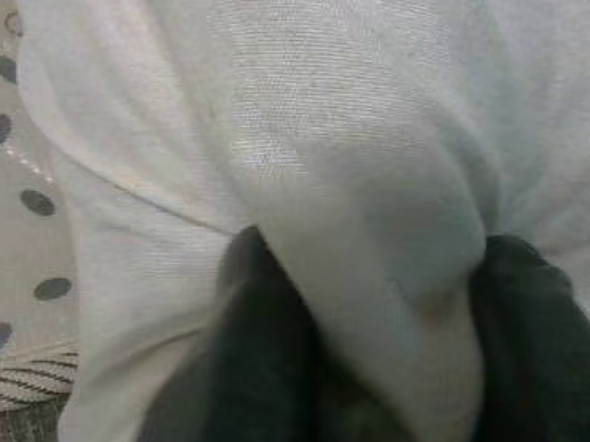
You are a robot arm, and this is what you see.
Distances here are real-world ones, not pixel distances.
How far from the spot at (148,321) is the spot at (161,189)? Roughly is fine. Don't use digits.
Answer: Twenty-one millimetres
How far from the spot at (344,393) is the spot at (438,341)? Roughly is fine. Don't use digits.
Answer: Twelve millimetres
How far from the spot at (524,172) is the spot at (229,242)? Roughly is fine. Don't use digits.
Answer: Forty millimetres
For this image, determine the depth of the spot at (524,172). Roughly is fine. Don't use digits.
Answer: Eighty-three millimetres
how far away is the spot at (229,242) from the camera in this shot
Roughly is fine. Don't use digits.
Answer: Eighty-seven millimetres
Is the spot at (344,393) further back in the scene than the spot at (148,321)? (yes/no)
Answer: No
